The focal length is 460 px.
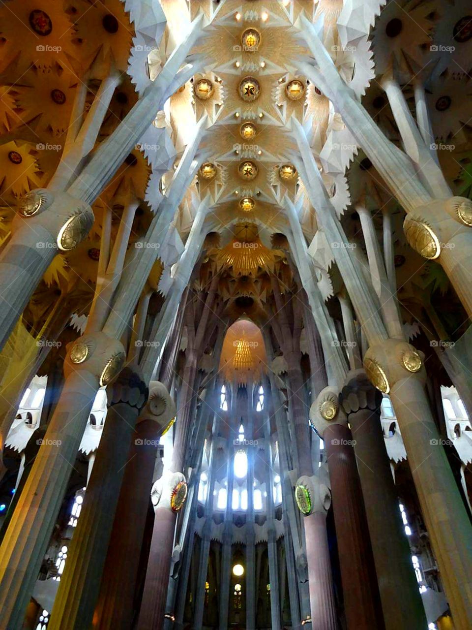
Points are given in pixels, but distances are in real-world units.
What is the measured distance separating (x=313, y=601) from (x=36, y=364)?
36.9 feet

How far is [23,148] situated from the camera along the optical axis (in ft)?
42.0

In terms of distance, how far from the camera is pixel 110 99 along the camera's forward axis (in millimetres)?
9383

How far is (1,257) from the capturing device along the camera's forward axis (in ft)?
21.0

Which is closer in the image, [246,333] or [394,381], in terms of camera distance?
[394,381]

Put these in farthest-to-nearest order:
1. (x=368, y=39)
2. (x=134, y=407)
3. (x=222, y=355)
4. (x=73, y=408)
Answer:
(x=222, y=355) > (x=134, y=407) > (x=368, y=39) > (x=73, y=408)

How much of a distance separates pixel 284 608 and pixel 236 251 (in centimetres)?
1741

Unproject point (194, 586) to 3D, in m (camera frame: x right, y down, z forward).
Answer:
(-1.97, 12.87, 21.92)

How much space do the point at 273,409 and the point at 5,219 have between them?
17719 millimetres

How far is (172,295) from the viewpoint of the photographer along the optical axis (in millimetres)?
14797

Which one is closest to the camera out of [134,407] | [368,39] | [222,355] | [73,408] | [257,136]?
[73,408]

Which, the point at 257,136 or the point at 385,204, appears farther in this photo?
the point at 257,136

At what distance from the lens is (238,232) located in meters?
22.7

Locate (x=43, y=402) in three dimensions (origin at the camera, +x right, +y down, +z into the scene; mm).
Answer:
(-7425, 3367, 17812)

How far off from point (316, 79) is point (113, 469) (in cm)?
1185

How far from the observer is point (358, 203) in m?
11.9

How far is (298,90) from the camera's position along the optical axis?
16969 mm

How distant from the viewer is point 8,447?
59.0ft

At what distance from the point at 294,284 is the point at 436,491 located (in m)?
16.9

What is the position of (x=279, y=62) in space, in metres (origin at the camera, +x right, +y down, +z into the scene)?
(1.53, -8.85, 16.19)

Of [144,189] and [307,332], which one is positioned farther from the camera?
[307,332]

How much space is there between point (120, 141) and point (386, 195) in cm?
655

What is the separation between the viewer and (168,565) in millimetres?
15117
